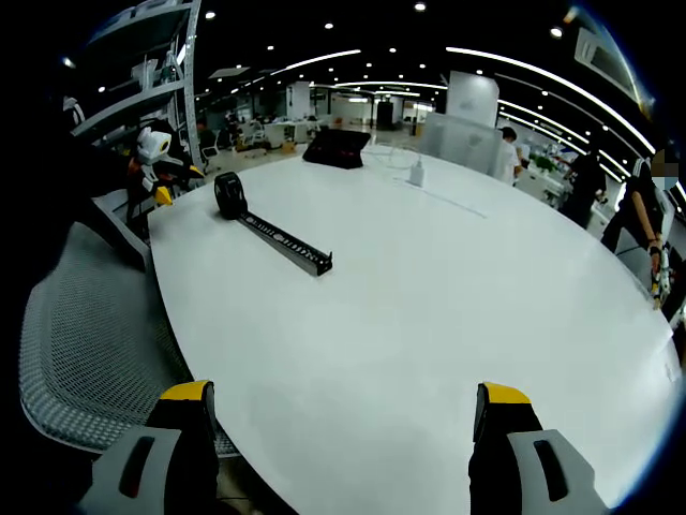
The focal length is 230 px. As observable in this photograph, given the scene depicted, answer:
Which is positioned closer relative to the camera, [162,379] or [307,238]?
[162,379]

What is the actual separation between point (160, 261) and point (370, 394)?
387 millimetres

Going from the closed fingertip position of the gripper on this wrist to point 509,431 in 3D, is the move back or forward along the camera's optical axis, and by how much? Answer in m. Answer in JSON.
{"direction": "back", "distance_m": 0.072}

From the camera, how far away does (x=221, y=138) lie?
380.6cm

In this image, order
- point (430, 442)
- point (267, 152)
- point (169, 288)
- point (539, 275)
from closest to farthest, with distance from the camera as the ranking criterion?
point (430, 442) → point (169, 288) → point (539, 275) → point (267, 152)

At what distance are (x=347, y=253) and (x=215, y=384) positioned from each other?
22.6cm

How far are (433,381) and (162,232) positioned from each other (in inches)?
21.69

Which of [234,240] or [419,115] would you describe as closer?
[234,240]

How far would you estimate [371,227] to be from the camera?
0.361 m

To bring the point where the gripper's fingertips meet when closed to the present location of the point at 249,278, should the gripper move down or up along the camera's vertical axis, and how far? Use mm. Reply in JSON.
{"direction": "up", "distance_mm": 56}

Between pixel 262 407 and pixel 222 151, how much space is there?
17.420 ft

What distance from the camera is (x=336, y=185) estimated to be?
511 millimetres

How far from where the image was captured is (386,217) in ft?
1.285

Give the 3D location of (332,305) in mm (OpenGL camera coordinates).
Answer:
(-12, -33, -240)

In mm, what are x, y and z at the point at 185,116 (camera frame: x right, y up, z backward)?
(-777, 774, -711)

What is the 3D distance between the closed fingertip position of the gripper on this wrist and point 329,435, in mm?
63

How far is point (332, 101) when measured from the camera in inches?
175.93

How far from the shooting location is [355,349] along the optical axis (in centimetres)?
20.1

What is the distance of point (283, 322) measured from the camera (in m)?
0.221

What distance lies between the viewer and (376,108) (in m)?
4.543

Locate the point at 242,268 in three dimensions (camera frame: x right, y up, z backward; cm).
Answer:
(-13.5, 0.7, -28.4)

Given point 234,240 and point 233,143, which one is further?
point 233,143

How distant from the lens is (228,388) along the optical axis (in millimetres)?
162

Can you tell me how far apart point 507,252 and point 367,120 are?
18.965 ft

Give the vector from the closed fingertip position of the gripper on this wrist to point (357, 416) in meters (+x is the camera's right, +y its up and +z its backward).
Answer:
(0.006, -0.049, -0.027)

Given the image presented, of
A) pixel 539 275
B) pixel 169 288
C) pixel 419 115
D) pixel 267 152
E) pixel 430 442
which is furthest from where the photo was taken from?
pixel 419 115

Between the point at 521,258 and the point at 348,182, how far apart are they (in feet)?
1.378
